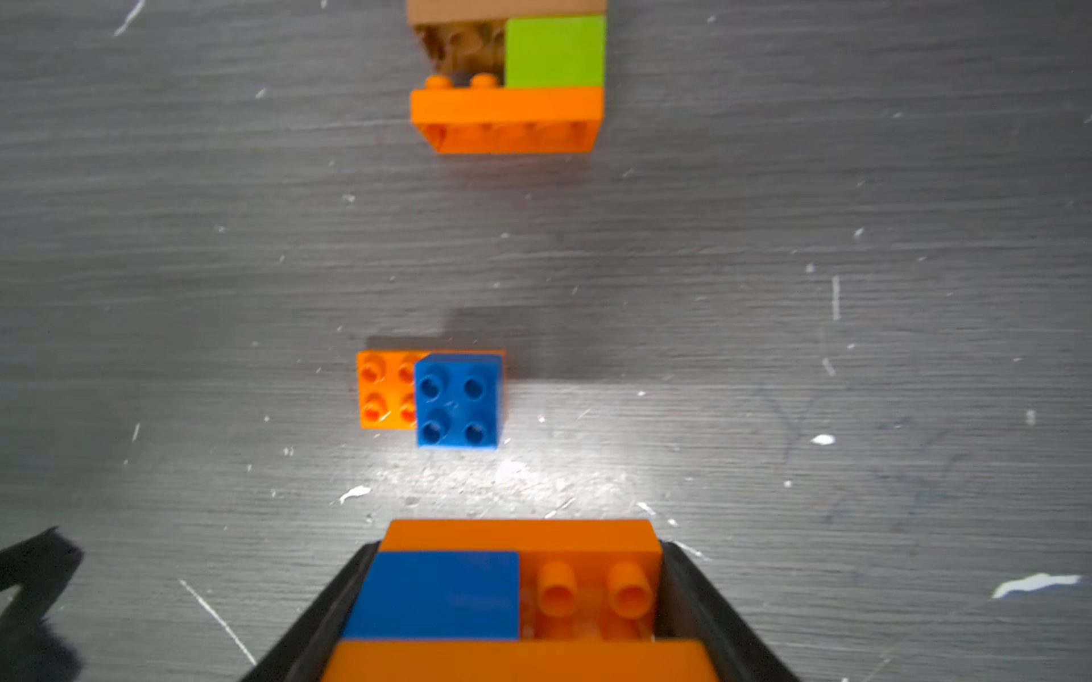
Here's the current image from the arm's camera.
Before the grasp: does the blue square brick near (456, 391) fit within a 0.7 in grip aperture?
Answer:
No
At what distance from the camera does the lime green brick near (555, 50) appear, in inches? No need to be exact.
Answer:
5 in
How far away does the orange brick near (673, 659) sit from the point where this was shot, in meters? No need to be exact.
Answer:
0.06 m
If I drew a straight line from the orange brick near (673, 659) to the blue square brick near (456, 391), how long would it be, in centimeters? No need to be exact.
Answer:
10 cm
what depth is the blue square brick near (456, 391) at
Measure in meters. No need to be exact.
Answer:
0.14 m
